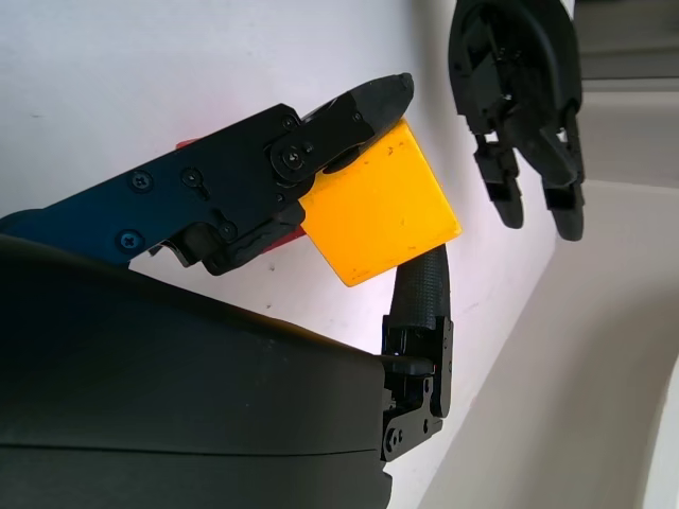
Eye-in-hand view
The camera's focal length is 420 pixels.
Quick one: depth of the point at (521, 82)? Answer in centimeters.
24.7
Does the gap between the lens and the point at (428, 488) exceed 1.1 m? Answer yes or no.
No
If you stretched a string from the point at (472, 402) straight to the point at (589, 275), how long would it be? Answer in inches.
19.7
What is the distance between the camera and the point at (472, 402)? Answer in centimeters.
68.3
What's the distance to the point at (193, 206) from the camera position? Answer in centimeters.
7.9
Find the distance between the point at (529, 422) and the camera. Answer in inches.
29.1
